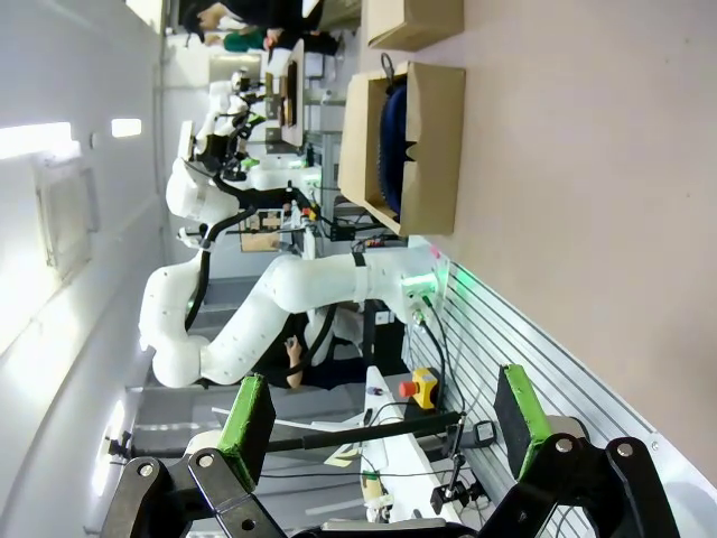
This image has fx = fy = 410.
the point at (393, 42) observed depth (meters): 0.56
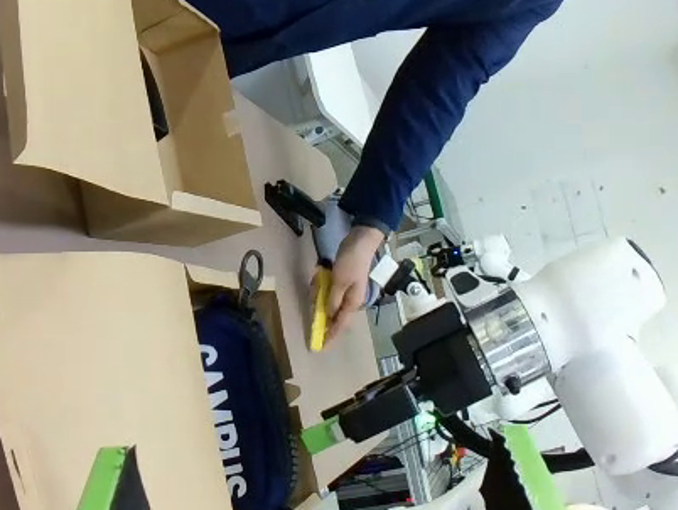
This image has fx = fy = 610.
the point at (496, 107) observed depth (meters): 3.58
